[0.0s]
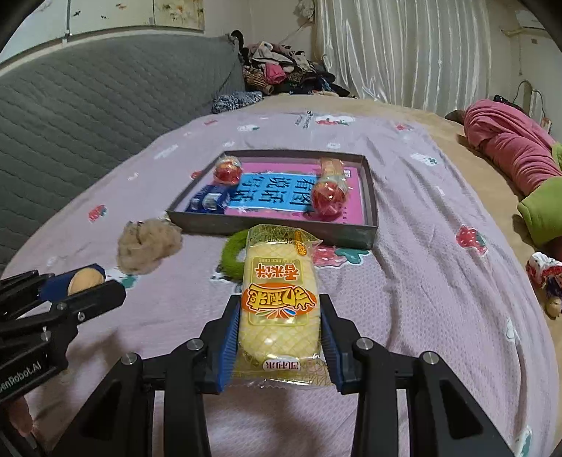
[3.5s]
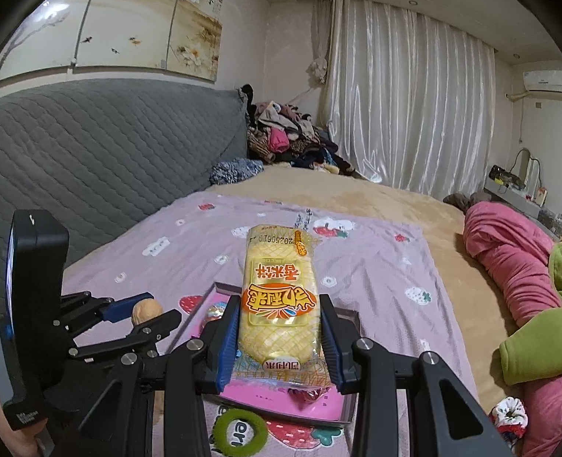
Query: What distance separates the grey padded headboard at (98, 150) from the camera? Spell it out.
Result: fifty-five centimetres
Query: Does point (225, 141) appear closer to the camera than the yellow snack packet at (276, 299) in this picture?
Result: no
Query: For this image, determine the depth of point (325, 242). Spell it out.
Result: sixty-six centimetres
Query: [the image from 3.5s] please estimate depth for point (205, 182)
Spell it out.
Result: one hundred nineteen centimetres
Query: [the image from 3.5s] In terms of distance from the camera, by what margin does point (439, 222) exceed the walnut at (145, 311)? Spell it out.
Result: seventy-seven centimetres
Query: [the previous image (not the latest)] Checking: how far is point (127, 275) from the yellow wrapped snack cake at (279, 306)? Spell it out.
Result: twenty-five centimetres
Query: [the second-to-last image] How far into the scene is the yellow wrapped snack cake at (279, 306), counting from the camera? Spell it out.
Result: ten centimetres
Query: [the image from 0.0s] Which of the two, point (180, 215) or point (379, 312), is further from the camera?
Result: point (180, 215)
